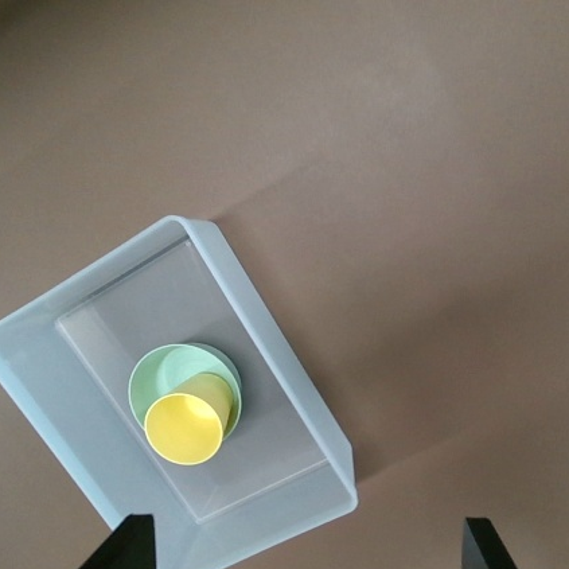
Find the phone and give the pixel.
This image doesn't seem to have a phone in it.

